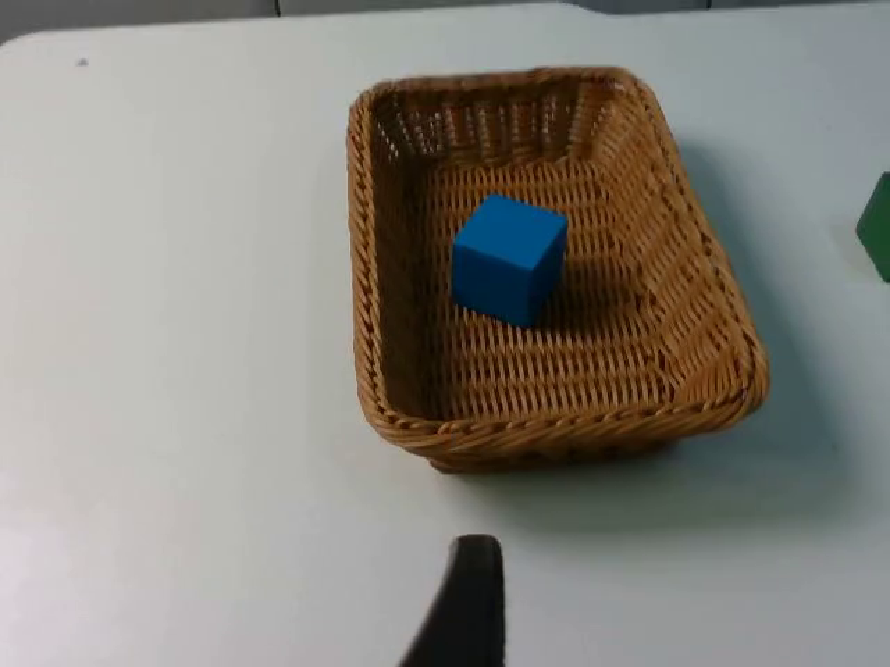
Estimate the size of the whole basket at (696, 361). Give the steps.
True size ≈ 20.1 cm
Edge pixels: (354, 282), (724, 255)
Size in pixels = sqrt((724 - 354)^2 + (282 - 255)^2) = 371 px
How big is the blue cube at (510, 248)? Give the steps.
True size ≈ 6.8 cm
Edge pixels: (490, 314), (524, 204)
Size in pixels = sqrt((524 - 490)^2 + (314 - 204)^2) = 115 px
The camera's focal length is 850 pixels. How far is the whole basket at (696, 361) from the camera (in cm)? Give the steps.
Distance = focal length * true size / size in pixels = 850 * 20.1 / 371 = 46.1 cm
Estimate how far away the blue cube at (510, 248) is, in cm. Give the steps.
Distance = focal length * true size / size in pixels = 850 * 6.8 / 115 = 50.3 cm
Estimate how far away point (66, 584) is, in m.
0.423
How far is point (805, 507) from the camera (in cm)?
44.2
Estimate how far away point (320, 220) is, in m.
0.588
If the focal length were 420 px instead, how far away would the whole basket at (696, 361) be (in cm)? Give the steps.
Distance = focal length * true size / size in pixels = 420 * 20.1 / 371 = 22.8 cm
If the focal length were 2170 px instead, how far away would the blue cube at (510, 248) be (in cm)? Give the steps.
Distance = focal length * true size / size in pixels = 2170 * 6.8 / 115 = 128.3 cm
